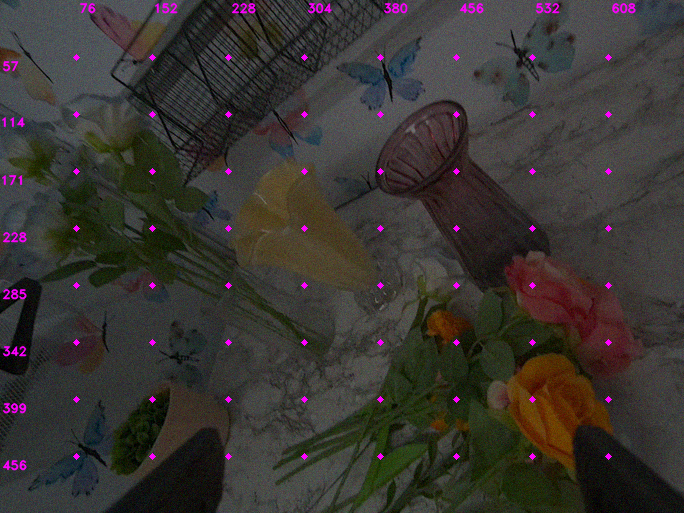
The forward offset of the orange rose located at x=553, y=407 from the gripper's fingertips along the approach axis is 12 centimetres.
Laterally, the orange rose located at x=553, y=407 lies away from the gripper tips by 11 centimetres right.
